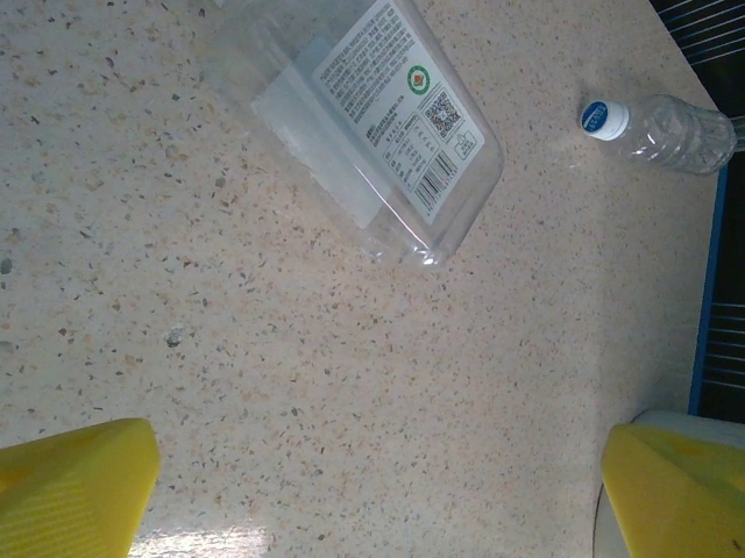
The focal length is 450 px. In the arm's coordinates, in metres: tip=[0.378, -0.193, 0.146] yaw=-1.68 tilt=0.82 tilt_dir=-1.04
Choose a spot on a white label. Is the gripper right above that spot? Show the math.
White label: pixel (378, 76)
Spot straight below the gripper: (181, 352)
Offset right in the image ≈ 0.065 m
Offset up in the image ≈ 0.119 m
Image right, in the arm's axes = (cos(yaw), sin(yaw)) = (cos(-1.68), sin(-1.68)) = (-0.109, -0.994)
Image up, in the arm's axes = (-sin(yaw), cos(yaw)) = (0.994, -0.109)
Move = offset right × image right + offset up × image up = 0.065 × (-0.109, -0.994) + 0.119 × (0.994, -0.109) = (0.111, -0.078) m
Target = tip + move = (0.378, -0.193) + (0.111, -0.078) = (0.489, -0.271) m
Distance to move = √(0.111² + (-0.078)²) = 0.136 m
Lined up (within 0.02 m)? 0.136 ≥ 0.02, so no
